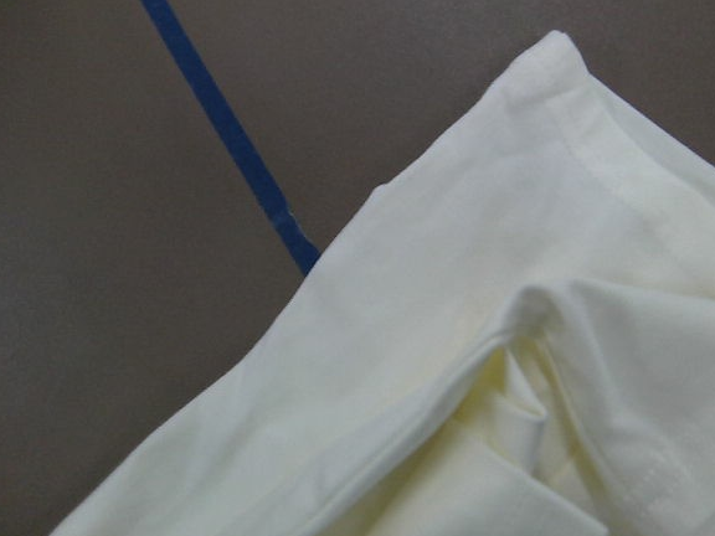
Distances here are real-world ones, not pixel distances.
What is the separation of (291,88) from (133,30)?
0.081 m

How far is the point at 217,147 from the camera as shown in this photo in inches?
9.22

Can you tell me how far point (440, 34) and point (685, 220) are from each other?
108mm

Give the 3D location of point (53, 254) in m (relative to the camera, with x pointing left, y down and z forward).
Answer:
(0.132, -0.006, 0.251)

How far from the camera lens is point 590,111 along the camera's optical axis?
193mm

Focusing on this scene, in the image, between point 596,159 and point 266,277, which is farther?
point 266,277

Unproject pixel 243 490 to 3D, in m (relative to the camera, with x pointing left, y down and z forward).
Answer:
(0.041, 0.081, 0.211)

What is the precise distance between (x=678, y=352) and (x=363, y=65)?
14.9 cm

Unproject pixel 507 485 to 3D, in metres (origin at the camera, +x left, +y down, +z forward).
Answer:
(-0.047, 0.068, 0.180)

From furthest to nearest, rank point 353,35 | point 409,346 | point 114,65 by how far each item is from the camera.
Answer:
point 114,65, point 353,35, point 409,346

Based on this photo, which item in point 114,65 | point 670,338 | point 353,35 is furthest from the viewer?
point 114,65

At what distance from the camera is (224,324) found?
0.748 ft

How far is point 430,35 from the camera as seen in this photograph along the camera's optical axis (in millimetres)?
214

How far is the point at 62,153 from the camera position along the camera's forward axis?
0.833ft

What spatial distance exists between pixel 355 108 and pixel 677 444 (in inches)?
6.23

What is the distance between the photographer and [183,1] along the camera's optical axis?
0.797ft

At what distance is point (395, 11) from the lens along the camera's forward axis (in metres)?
0.218

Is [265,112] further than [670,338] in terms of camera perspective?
Yes

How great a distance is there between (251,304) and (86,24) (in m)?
0.150

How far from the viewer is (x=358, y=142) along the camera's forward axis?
0.218 metres

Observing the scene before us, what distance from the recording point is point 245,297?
227 millimetres

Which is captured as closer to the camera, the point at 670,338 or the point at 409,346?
the point at 670,338

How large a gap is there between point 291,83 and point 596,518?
0.189 metres
